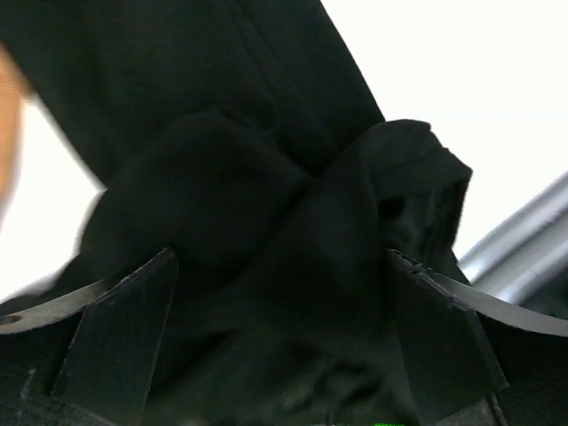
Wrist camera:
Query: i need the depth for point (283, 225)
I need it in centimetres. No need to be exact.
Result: 14
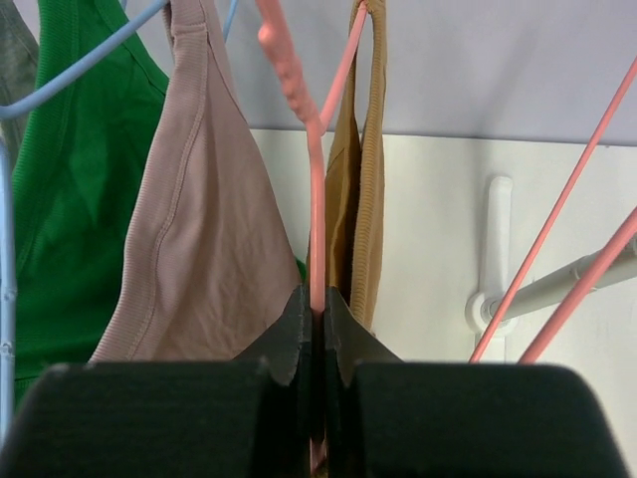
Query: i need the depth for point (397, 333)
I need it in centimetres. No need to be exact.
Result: 50
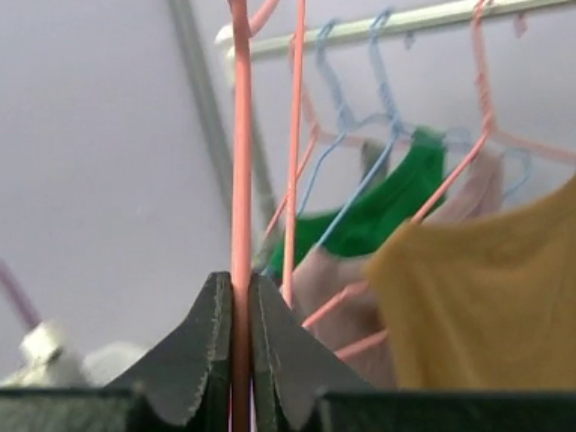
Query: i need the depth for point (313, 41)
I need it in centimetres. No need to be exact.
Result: 55
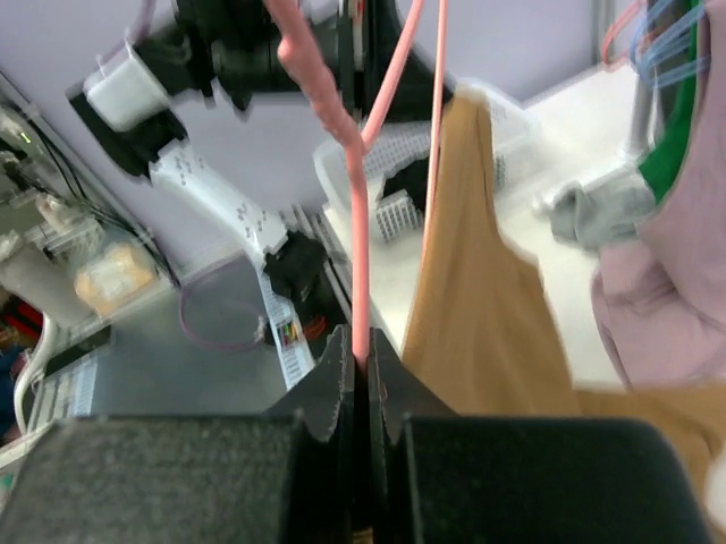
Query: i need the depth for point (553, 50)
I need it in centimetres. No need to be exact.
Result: 93
